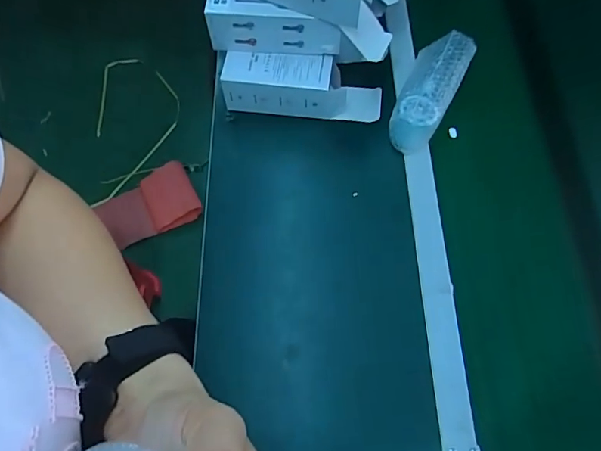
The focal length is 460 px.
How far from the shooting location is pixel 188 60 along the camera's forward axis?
230.1 centimetres

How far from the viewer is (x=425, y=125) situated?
2.179 ft

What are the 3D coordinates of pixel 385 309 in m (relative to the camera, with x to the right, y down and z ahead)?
(0.111, 0.109, 0.599)

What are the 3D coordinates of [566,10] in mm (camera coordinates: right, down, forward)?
(537, -432, 926)

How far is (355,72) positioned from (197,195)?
85.8 cm

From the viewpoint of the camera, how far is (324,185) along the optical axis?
705mm

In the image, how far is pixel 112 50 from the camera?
89.47 inches

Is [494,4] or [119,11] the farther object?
[119,11]

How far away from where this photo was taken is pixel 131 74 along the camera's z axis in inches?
71.94

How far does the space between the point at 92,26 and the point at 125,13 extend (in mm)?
205

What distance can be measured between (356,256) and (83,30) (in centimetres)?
222.9

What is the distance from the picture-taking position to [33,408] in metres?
0.19

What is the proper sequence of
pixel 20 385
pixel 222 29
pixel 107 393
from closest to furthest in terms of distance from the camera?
1. pixel 20 385
2. pixel 107 393
3. pixel 222 29

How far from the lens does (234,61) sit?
710mm

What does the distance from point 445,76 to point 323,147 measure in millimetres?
210

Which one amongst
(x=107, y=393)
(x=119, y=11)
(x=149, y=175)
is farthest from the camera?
(x=119, y=11)

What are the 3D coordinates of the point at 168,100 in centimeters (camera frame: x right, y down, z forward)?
(-53.2, -50.6, 185.9)

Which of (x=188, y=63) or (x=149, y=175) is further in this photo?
(x=188, y=63)

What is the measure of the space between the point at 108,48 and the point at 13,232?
2.30 m

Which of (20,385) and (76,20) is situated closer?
(20,385)

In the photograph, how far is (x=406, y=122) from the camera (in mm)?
655

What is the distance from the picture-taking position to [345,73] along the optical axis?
0.81 metres

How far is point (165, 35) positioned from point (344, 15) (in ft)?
6.10
